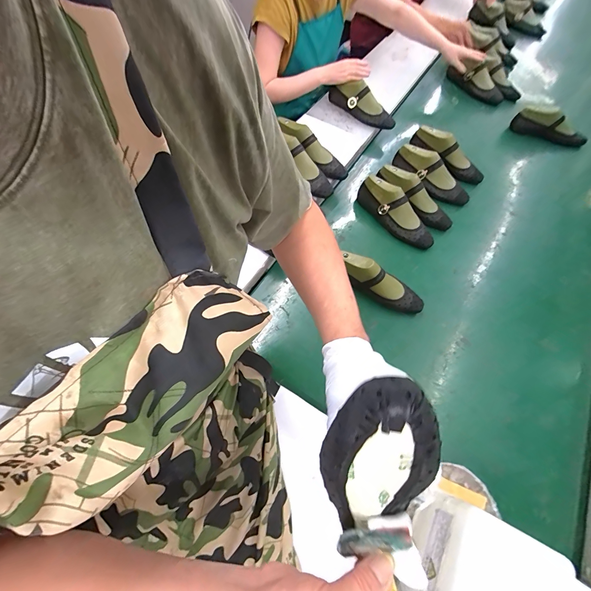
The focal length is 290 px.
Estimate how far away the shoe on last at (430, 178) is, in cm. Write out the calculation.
Opposite edges: (400, 147), (467, 202)
Physical span parallel to the image plane: about 29.5 cm
Span in pixels = sqrt((467 - 400)^2 + (202 - 147)^2) = 87 px
Depth = focal length * physical span / span in pixels = 290 * 29.5 / 87 = 98.3 cm
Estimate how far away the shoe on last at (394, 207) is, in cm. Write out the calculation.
Opposite edges: (363, 181), (431, 246)
Physical span parallel to the image plane: about 29.1 cm
Span in pixels = sqrt((431 - 363)^2 + (246 - 181)^2) = 94 px
Depth = focal length * physical span / span in pixels = 290 * 29.1 / 94 = 89.8 cm
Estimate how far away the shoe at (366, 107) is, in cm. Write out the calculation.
Opposite edges: (331, 86), (394, 127)
Physical span parallel to the image plane: about 27.8 cm
Span in pixels = sqrt((394 - 331)^2 + (127 - 86)^2) = 75 px
Depth = focal length * physical span / span in pixels = 290 * 27.8 / 75 = 107.5 cm
